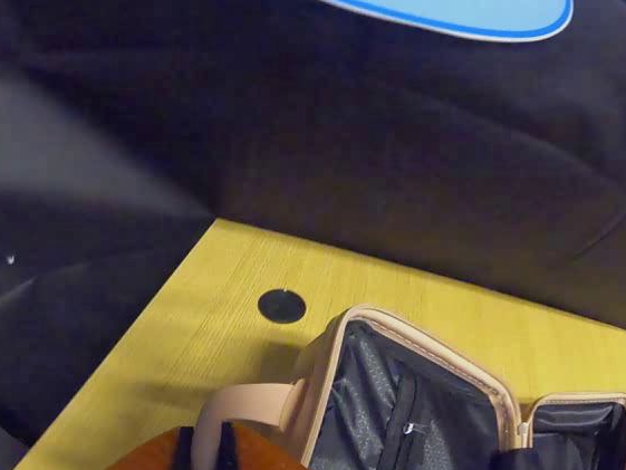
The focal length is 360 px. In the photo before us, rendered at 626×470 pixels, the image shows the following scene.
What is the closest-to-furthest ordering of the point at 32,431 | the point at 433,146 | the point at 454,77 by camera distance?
the point at 454,77 < the point at 433,146 < the point at 32,431

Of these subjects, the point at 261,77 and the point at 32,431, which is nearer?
the point at 261,77

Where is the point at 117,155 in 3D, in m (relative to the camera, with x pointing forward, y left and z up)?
(0.363, 0.221, 0.112)

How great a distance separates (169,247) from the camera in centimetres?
47.2

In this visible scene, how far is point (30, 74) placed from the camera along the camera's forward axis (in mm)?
264

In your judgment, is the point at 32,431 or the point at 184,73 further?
the point at 32,431

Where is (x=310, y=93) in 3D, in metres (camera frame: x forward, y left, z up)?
(0.290, -0.005, 0.139)

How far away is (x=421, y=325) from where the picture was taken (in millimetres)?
413

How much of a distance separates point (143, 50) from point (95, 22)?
6.0 cm

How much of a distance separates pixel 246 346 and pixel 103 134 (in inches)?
12.30

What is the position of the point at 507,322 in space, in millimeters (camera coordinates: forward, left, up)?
(444, -286, -125)

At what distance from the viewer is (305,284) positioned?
1.421 feet

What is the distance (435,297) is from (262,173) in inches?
11.22

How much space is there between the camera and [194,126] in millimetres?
337

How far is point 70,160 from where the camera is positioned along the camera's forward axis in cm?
33.5

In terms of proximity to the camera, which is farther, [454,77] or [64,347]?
[64,347]

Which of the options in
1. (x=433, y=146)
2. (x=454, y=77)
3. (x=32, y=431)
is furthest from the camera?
(x=32, y=431)

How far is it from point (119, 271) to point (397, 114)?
1.378 feet

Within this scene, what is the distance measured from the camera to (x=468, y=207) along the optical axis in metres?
0.356

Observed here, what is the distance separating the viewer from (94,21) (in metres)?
0.230

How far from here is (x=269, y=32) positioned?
0.244 metres

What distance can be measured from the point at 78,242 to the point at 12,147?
0.557 ft

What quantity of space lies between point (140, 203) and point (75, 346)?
27.5 centimetres
